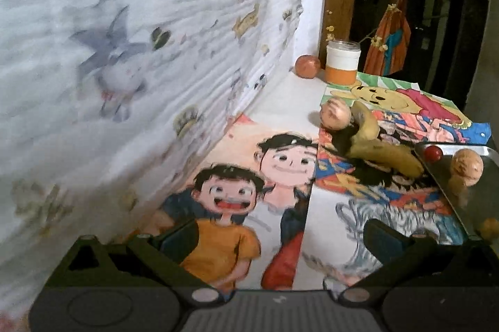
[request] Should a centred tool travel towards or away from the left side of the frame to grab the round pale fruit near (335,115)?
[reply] away from
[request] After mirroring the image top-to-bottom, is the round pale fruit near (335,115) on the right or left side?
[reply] right
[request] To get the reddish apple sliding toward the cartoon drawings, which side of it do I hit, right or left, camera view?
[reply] right
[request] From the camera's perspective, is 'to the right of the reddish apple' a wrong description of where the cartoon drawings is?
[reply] yes
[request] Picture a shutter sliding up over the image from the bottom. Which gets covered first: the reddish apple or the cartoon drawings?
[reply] the cartoon drawings
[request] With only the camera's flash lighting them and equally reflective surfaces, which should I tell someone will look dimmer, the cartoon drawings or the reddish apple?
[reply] the reddish apple
